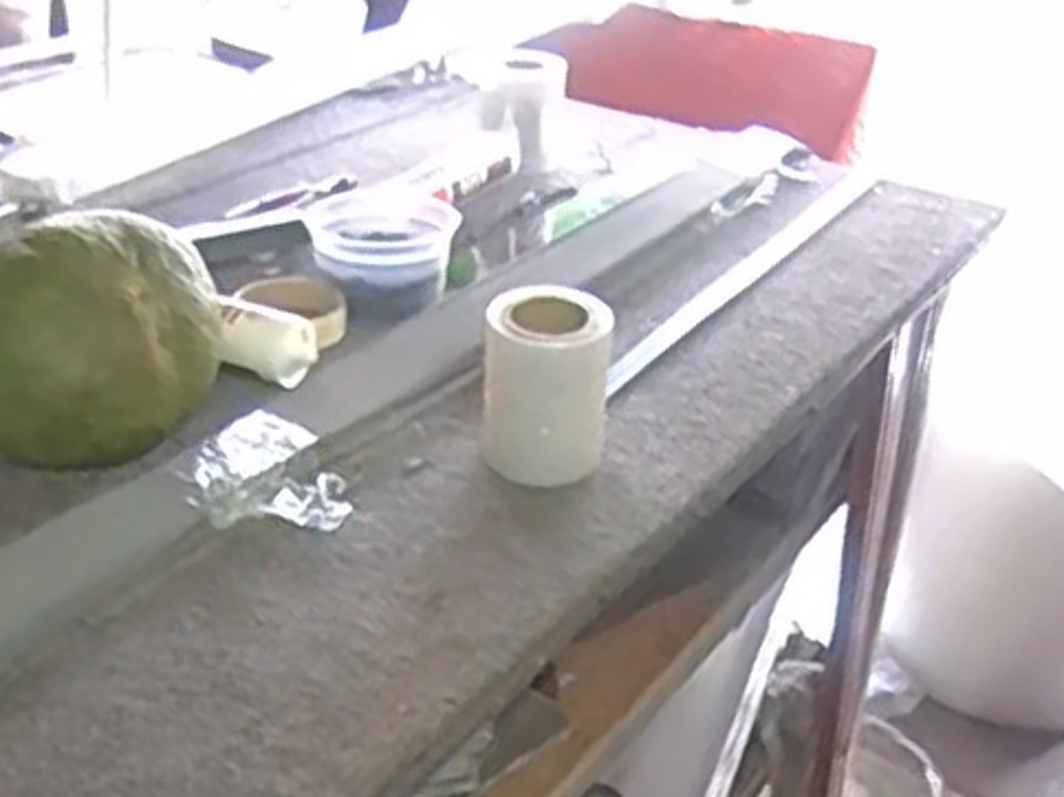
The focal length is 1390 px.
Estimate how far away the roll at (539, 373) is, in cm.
86.7
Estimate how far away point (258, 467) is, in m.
0.83
